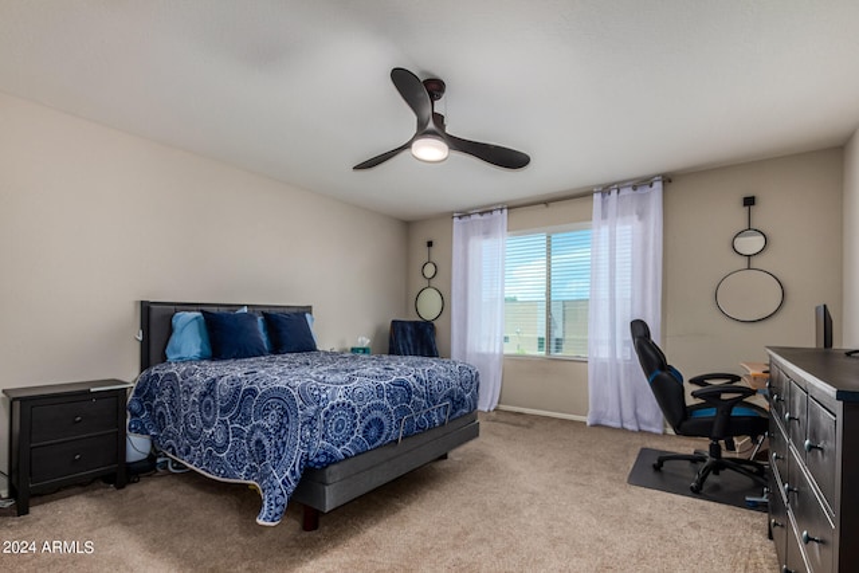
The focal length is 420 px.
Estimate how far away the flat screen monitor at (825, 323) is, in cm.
240.0
